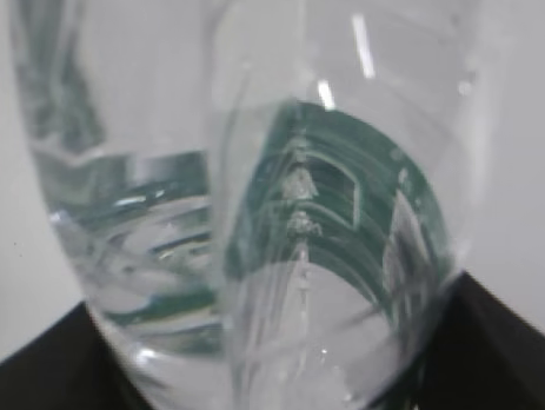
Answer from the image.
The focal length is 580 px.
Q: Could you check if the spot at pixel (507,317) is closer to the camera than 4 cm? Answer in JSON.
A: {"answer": false}
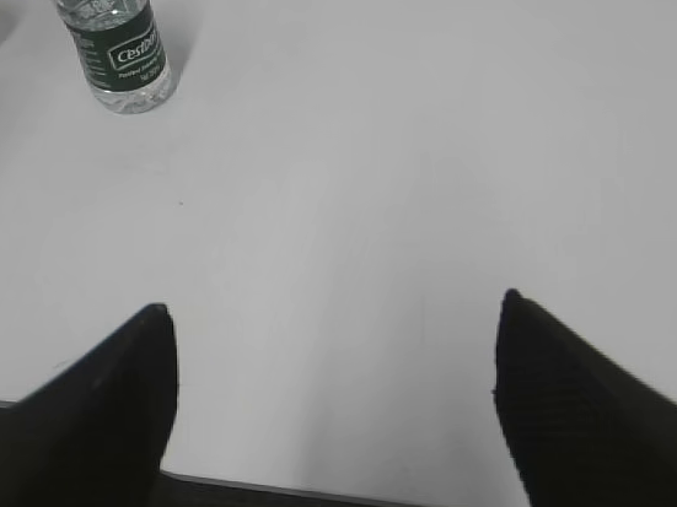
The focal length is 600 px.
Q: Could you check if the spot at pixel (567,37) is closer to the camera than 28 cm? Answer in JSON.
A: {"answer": false}
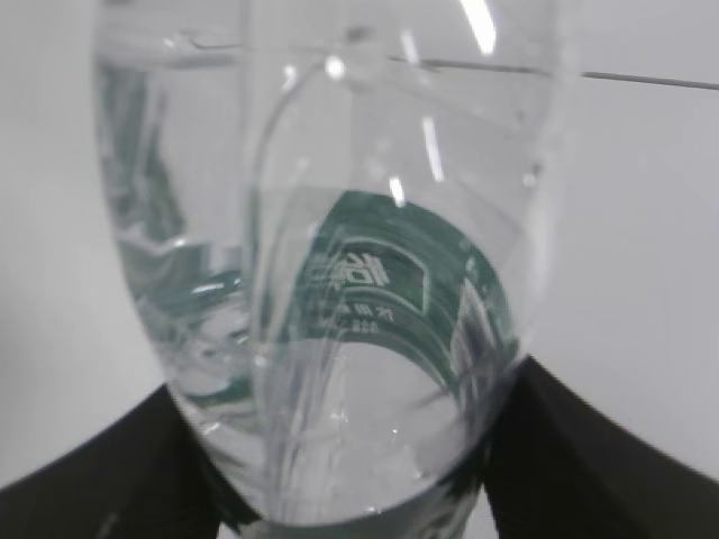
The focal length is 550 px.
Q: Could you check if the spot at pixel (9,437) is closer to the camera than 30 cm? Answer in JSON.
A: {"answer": true}
